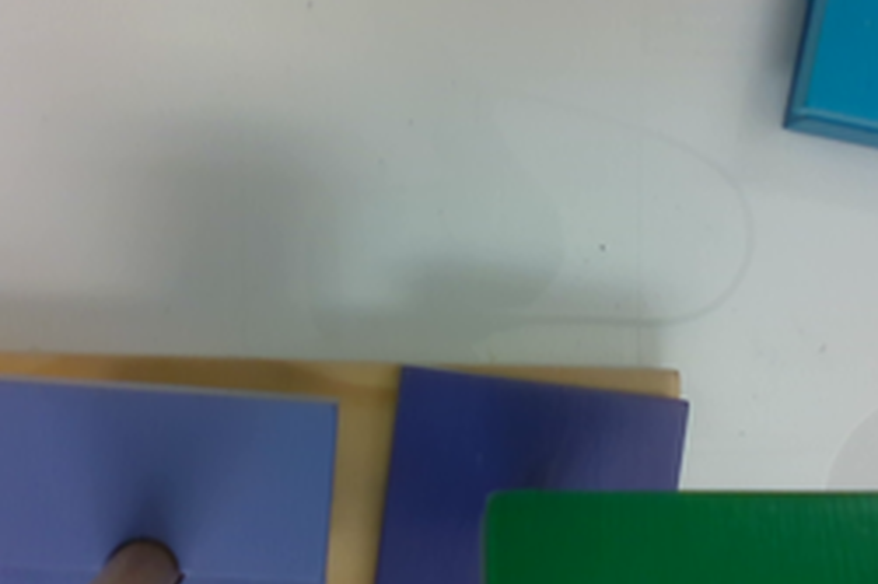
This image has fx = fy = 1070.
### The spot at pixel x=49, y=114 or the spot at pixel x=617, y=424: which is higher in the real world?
the spot at pixel x=617, y=424

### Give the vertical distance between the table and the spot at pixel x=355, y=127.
about 0.000 m

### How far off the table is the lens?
about 0.321 m

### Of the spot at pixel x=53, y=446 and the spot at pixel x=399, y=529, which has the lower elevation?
the spot at pixel x=399, y=529

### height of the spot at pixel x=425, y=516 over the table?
about 0.032 m

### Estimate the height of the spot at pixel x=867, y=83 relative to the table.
about 0.023 m

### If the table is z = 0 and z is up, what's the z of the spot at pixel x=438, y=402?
about 0.033 m

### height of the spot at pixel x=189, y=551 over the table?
about 0.089 m

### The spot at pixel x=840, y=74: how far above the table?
about 0.023 m

